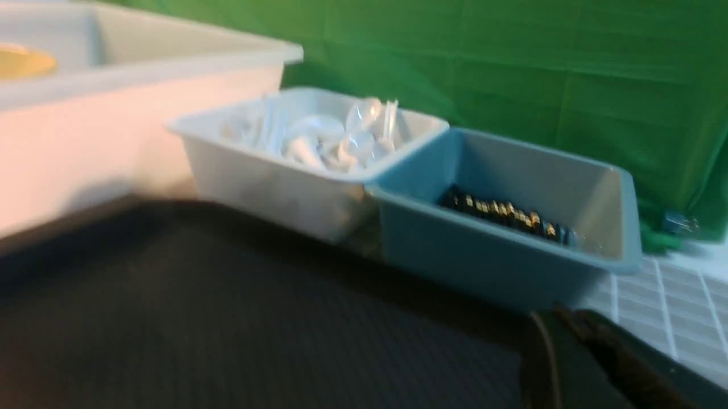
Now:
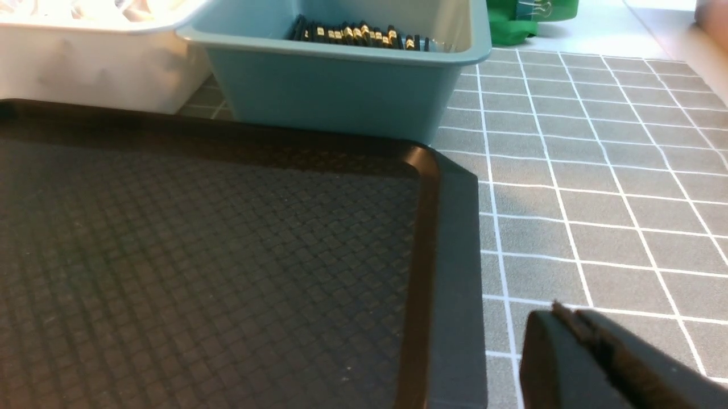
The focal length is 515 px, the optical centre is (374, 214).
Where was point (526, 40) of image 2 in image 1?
[666, 253]
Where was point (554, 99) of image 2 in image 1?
[692, 321]
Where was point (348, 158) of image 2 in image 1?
[478, 325]
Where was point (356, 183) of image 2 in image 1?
[483, 352]
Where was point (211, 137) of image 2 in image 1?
[362, 273]
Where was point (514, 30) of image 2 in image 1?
[656, 242]
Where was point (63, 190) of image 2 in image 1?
[238, 288]
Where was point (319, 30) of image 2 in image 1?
[469, 201]
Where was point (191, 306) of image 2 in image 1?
out of view
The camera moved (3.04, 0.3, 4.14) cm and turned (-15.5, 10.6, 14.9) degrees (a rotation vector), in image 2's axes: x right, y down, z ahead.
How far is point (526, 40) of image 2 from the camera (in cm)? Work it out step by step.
Match in image 1: (666, 253)
Lens distortion: small
With the camera's turn undone = (666, 253) rotated by (15.5, -10.6, -14.9) degrees = (541, 54)
Shift in x = 541 - 526 = 15 px
Pixels from centre = 541 - 374 = 167 px
Depth = (focal length · move right - pixels from centre · move ahead) / shift = (515 · 3.04 - 167 · 4.14) / 15 = (1565.6 - 691.38) / 15 = 874.22 / 15 = 58.3 cm
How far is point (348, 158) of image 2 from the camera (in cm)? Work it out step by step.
Match in image 1: (478, 325)
Lens distortion: small
With the camera's turn undone = (478, 325) rotated by (15.5, -10.6, -14.9) degrees = (387, 167)
Shift in x = 387 - 348 = 39 px
Pixels from centre = 387 - 374 = 13 px
Depth = (focal length · move right - pixels from centre · move ahead) / shift = (515 · 3.04 - 13 · 4.14) / 39 = (1565.6 - 53.82) / 39 = 1511.78 / 39 = 38.8 cm
